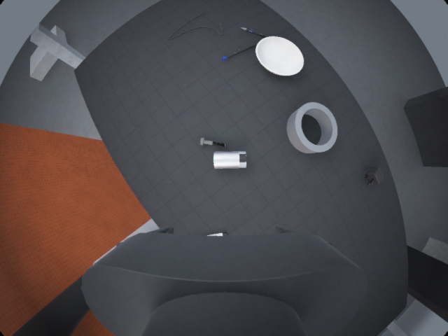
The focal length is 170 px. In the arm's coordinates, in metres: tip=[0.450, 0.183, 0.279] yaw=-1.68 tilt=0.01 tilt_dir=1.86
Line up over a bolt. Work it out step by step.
Bolt: pixel (211, 143)
Spot straight below the gripper: (224, 193)
Gap right in the image ~ -0.027 m
Gap up in the image ~ 0.103 m
Image right, in the arm's axes = (cos(yaw), sin(yaw)) = (cos(-1.68), sin(-1.68)) = (-0.109, -0.994)
Image up, in the arm's axes = (-sin(yaw), cos(yaw)) = (0.994, -0.109)
Move = gap right * image right + gap up * image up = -0.027 * (-0.109, -0.994) + 0.103 * (0.994, -0.109) = (0.105, 0.016) m
Goal = tip + move = (0.450, 0.183) + (0.105, 0.016) = (0.555, 0.199) m
Length of the move = sqrt(0.105**2 + 0.016**2) = 0.106 m
Lined up before moving (within 0.02 m)? 0.106 >= 0.02, so no
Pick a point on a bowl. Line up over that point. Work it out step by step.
Bowl: pixel (279, 56)
Spot straight below the gripper: (224, 193)
Gap right in the image ~ 0.132 m
Gap up in the image ~ 0.322 m
Image right, in the arm's axes = (cos(yaw), sin(yaw)) = (cos(-1.68), sin(-1.68)) = (-0.109, -0.994)
Image up, in the arm's axes = (-sin(yaw), cos(yaw)) = (0.994, -0.109)
Move = gap right * image right + gap up * image up = 0.132 * (-0.109, -0.994) + 0.322 * (0.994, -0.109) = (0.306, -0.166) m
Goal = tip + move = (0.450, 0.183) + (0.306, -0.166) = (0.756, 0.017) m
Length of the move = sqrt(0.306**2 + (-0.166)**2) = 0.348 m
Lined up before moving (within 0.02 m)? 0.348 >= 0.02, so no
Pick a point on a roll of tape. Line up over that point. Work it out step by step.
Roll of tape: pixel (323, 122)
Spot straight below the gripper: (224, 193)
Gap right in the image ~ 0.219 m
Gap up in the image ~ 0.154 m
Image right, in the arm's axes = (cos(yaw), sin(yaw)) = (cos(-1.68), sin(-1.68)) = (-0.109, -0.994)
Image up, in the arm's axes = (-sin(yaw), cos(yaw)) = (0.994, -0.109)
Move = gap right * image right + gap up * image up = 0.219 * (-0.109, -0.994) + 0.154 * (0.994, -0.109) = (0.129, -0.234) m
Goal = tip + move = (0.450, 0.183) + (0.129, -0.234) = (0.579, -0.051) m
Length of the move = sqrt(0.129**2 + (-0.234)**2) = 0.267 m
Lined up before moving (within 0.02 m)? 0.267 >= 0.02, so no
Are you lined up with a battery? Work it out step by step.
Battery: pixel (229, 159)
Spot straight below the gripper: (224, 193)
Gap right in the image ~ 0.010 m
Gap up in the image ~ 0.068 m
Image right, in the arm's axes = (cos(yaw), sin(yaw)) = (cos(-1.68), sin(-1.68)) = (-0.109, -0.994)
Image up, in the arm's axes = (-sin(yaw), cos(yaw)) = (0.994, -0.109)
Move = gap right * image right + gap up * image up = 0.010 * (-0.109, -0.994) + 0.068 * (0.994, -0.109) = (0.067, -0.017) m
Goal = tip + move = (0.450, 0.183) + (0.067, -0.017) = (0.517, 0.166) m
Length of the move = sqrt(0.067**2 + (-0.017)**2) = 0.069 m
Lined up (within 0.02 m)? 0.069 >= 0.02, so no
